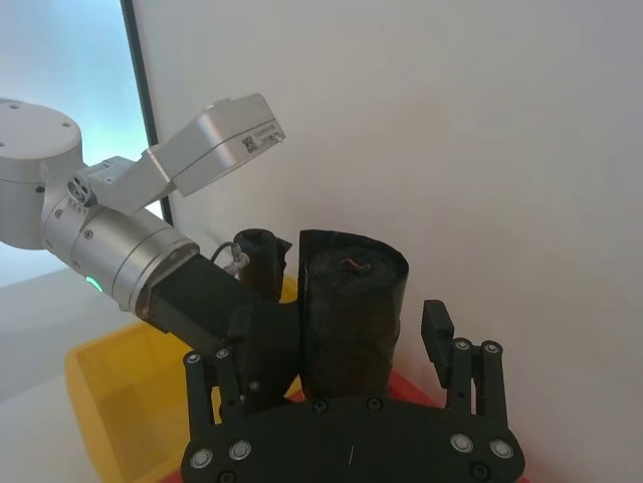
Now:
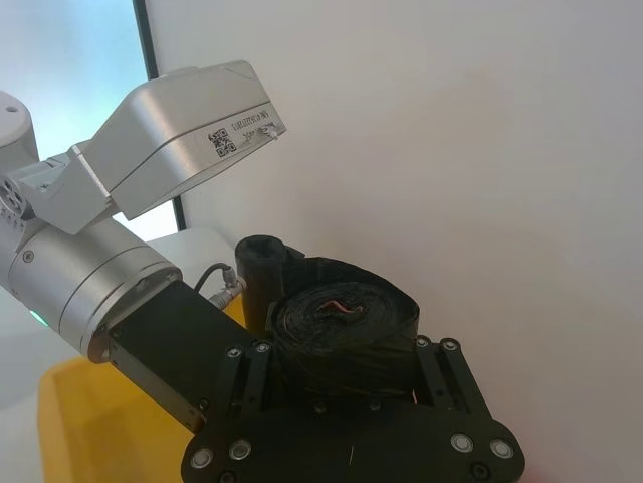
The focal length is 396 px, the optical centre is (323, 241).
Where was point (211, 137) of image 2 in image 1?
[243, 141]
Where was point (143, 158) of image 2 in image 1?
[201, 155]
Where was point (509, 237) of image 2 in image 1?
[455, 220]
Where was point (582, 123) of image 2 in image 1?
[498, 130]
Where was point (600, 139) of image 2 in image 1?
[510, 142]
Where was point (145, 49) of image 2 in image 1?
[137, 67]
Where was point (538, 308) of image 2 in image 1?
[478, 274]
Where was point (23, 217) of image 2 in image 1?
[86, 205]
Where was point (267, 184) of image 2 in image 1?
[256, 188]
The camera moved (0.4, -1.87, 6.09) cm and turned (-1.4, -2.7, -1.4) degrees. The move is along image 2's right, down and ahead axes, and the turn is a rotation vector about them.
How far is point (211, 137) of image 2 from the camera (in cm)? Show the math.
Same point in image 1: (243, 141)
Lens distortion: small
Corrected for the turn = (243, 141) rotated by (1.4, 2.7, 1.4) degrees = (264, 130)
Parallax in x = 264 - 211 = 53 px
Pixels from centre = 264 - 323 = -59 px
Depth = (focal length * move right - pixels from centre * move ahead) / parallax = (396 * 0.4 - (-59) * 6.09) / 53 = (158.4 - (-359.31)) / 53 = 517.71 / 53 = 9.8 cm
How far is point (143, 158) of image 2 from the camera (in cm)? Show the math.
Same point in image 1: (201, 155)
Lens distortion: small
Corrected for the turn = (201, 155) rotated by (1.4, 2.7, 1.4) degrees = (223, 143)
Parallax in x = 223 - 143 = 80 px
Pixels from centre = 223 - 323 = -100 px
Depth = (focal length * move right - pixels from centre * move ahead) / parallax = (396 * 0.4 - (-100) * 6.09) / 80 = (158.4 - (-609)) / 80 = 767.4 / 80 = 9.6 cm
